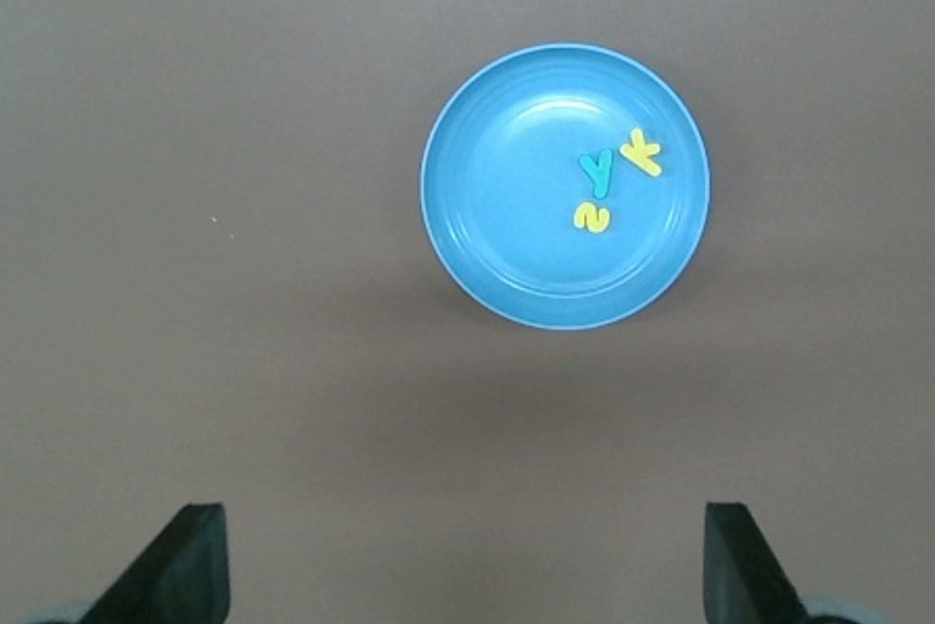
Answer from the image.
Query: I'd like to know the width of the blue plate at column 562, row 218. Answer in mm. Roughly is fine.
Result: Approx. 196 mm.
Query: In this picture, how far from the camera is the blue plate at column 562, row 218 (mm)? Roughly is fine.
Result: Approx. 573 mm.
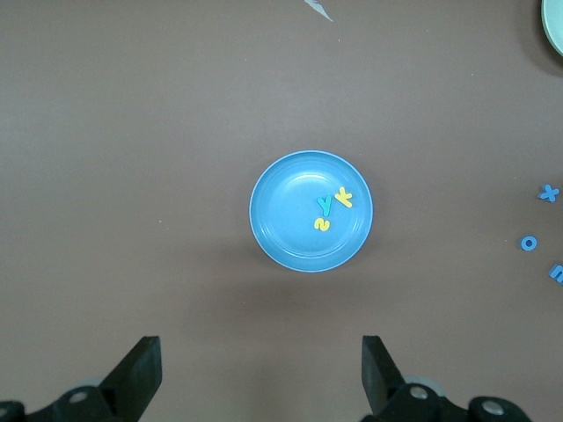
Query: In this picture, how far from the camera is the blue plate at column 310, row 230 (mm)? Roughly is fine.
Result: Approx. 568 mm.
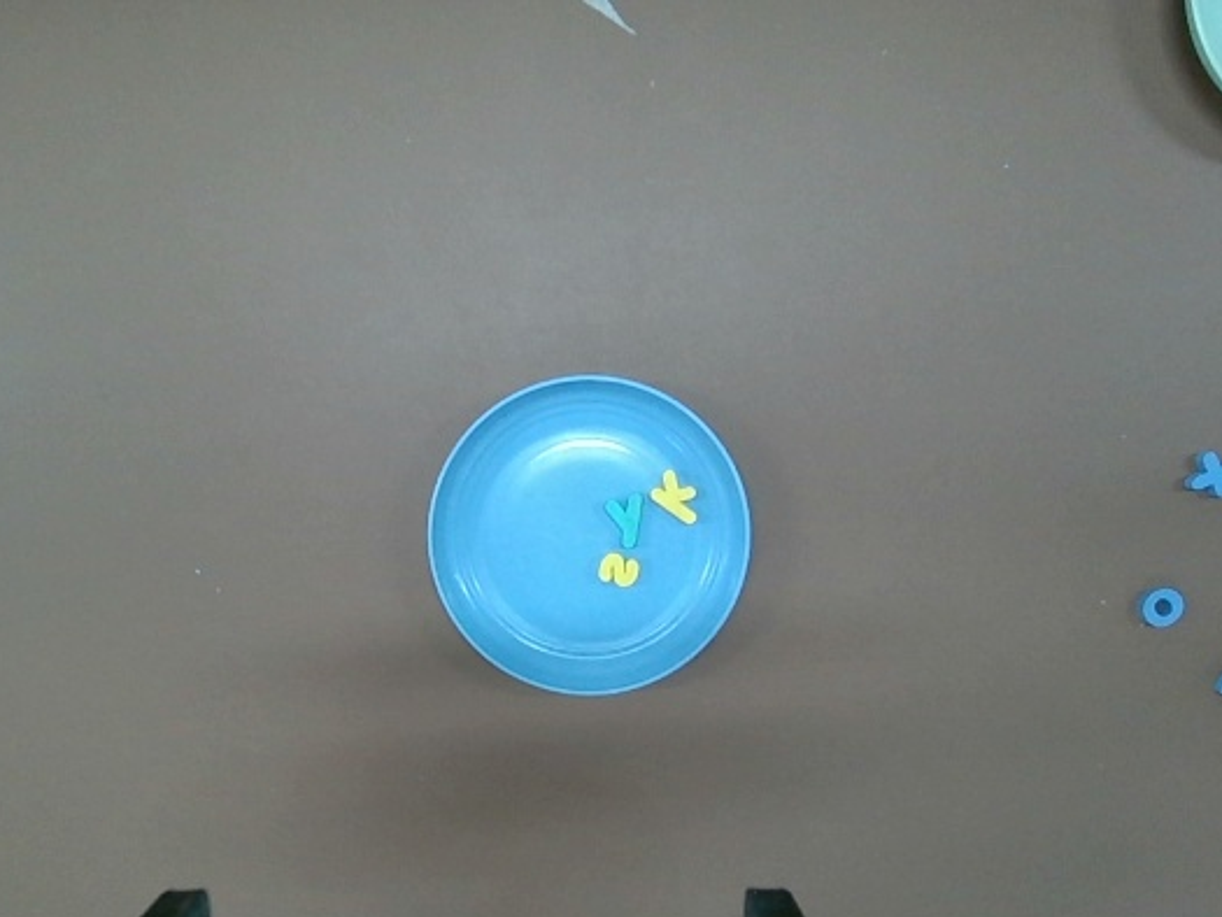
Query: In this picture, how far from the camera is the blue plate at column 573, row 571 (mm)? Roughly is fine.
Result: Approx. 574 mm.
